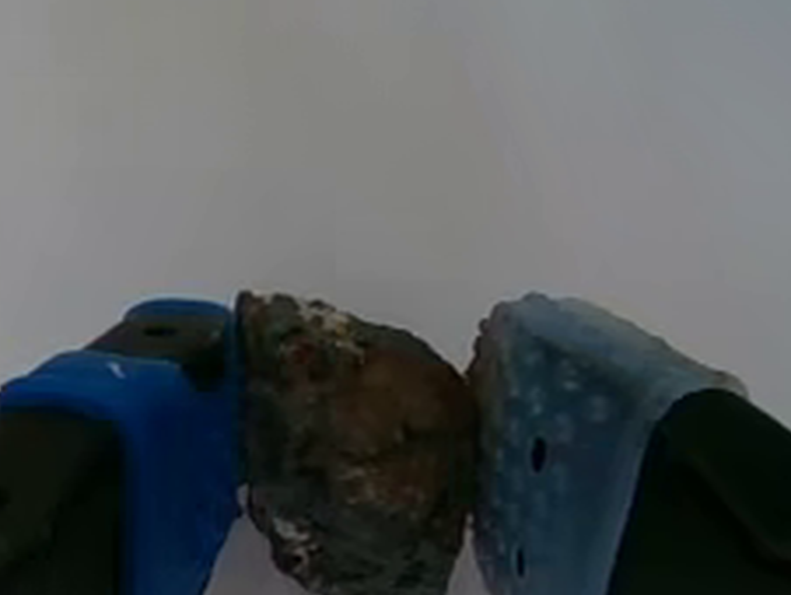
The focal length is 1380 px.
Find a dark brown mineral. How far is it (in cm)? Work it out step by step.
Pixel: (358, 439)
Edges: (243, 466), (473, 456)
Size in pixels = sqrt((473 - 243)^2 + (466 - 456)^2) = 230 px
Physical size: about 2.2 cm
Depth = focal length * physical size / size in pixels = 1380 * 2.2 / 230 = 13.2 cm
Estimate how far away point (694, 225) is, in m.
0.127
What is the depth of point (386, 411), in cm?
12.5
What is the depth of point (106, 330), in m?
0.124
